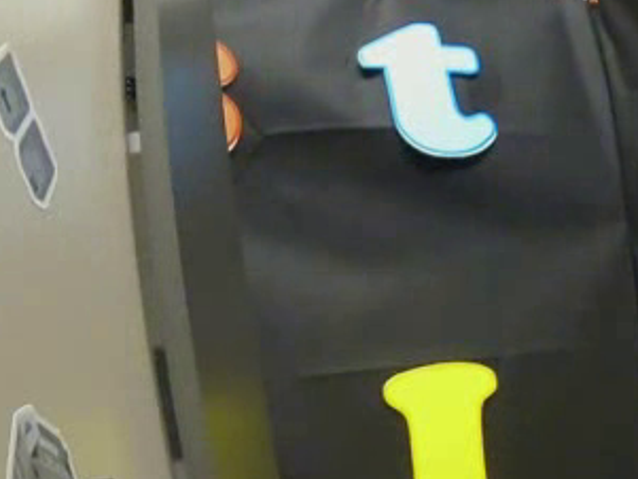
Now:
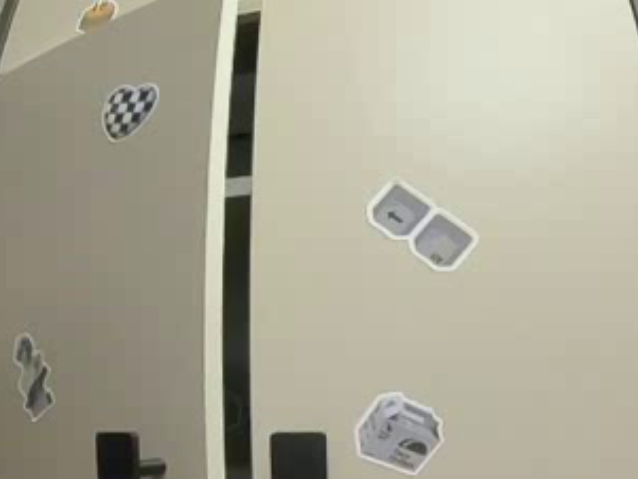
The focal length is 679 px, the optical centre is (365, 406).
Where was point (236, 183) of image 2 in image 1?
out of view
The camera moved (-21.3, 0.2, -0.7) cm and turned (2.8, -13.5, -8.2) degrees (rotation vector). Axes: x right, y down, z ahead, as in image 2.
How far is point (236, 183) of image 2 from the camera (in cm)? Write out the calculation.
In image 1: out of view, so can't triangulate
Depth by eye ~ 40.6 cm
